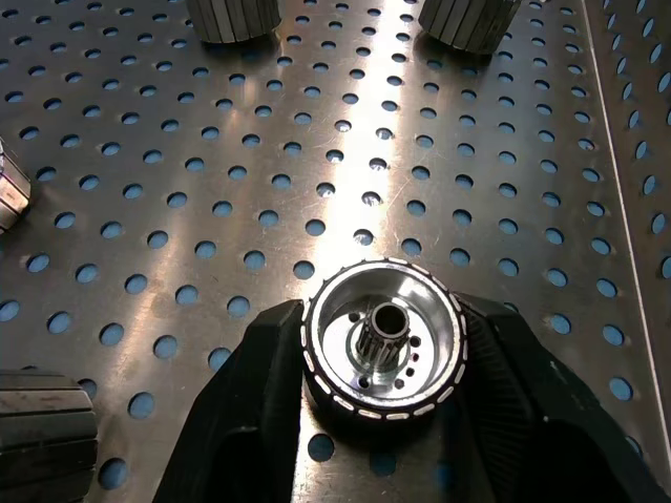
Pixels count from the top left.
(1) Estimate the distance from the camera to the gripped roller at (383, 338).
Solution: 91 mm
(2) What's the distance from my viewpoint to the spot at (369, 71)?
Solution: 167 mm
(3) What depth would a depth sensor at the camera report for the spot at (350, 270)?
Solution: 105 mm
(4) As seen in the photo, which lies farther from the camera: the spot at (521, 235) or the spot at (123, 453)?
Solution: the spot at (521, 235)
